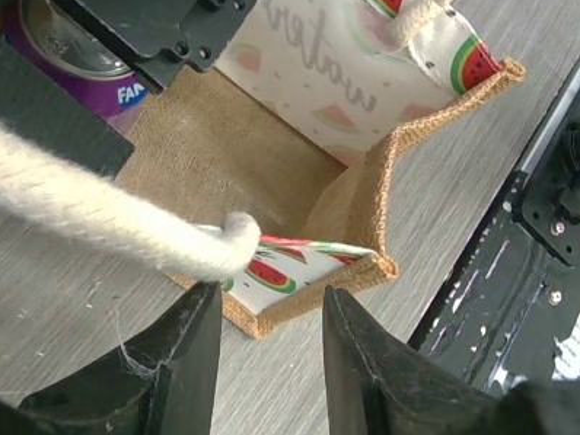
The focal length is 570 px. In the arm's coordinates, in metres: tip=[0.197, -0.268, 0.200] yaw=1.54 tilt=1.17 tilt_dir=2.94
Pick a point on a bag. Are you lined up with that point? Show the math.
Bag: pixel (354, 60)
Where the gripper would land if it went straight down: (146, 339)
Gap right in the picture ≈ 0.081 m
Gap up in the picture ≈ 0.140 m
Picture right, in the arm's axes = (cos(yaw), sin(yaw)) = (cos(1.54), sin(1.54)) = (0.031, 1.000)
Picture up, in the arm's axes = (-sin(yaw), cos(yaw)) = (-1.000, 0.031)
Move = gap right * picture right + gap up * picture up = 0.081 * (0.031, 1.000) + 0.140 * (-1.000, 0.031) = (-0.137, 0.085) m
Target = tip + move = (0.197, -0.268) + (-0.137, 0.085) = (0.060, -0.183) m
Length of the move = sqrt((-0.137)^2 + 0.085^2) = 0.161 m
Lined up (within 0.02 m)? 0.161 >= 0.02, so no
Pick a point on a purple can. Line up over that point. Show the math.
Purple can: pixel (42, 34)
Where the gripper would land if it went straight down: (146, 339)
Gap right in the picture ≈ -0.066 m
Gap up in the picture ≈ 0.102 m
Picture right, in the arm's axes = (cos(yaw), sin(yaw)) = (cos(1.54), sin(1.54)) = (0.031, 1.000)
Picture up, in the arm's axes = (-sin(yaw), cos(yaw)) = (-1.000, 0.031)
Move = gap right * picture right + gap up * picture up = -0.066 * (0.031, 1.000) + 0.102 * (-1.000, 0.031) = (-0.104, -0.063) m
Target = tip + move = (0.197, -0.268) + (-0.104, -0.063) = (0.093, -0.331) m
Length of the move = sqrt((-0.104)^2 + (-0.063)^2) = 0.122 m
Lined up before moving (within 0.02 m)? 0.122 >= 0.02, so no
